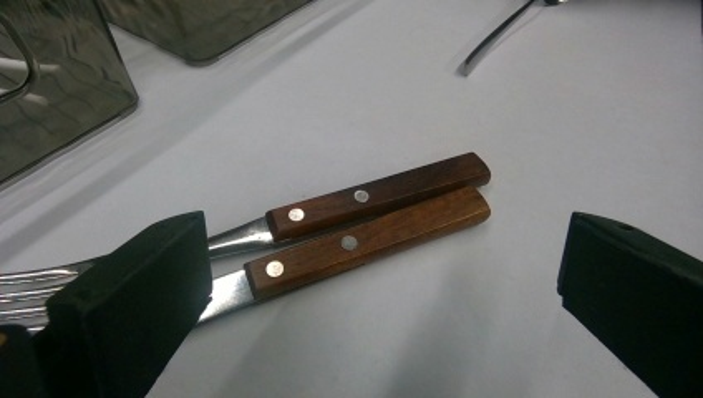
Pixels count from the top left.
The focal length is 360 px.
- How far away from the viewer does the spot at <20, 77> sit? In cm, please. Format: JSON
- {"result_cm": 12.8}
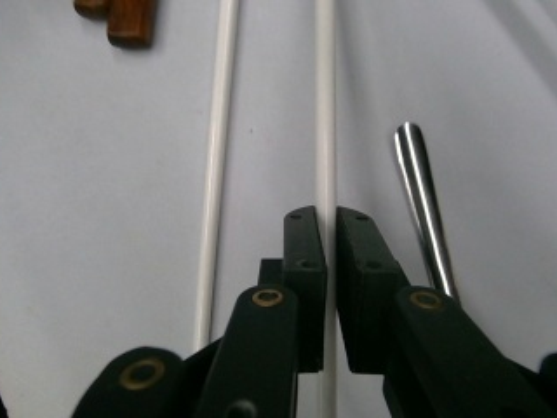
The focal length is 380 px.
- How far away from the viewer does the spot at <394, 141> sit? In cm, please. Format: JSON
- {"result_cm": 13.5}
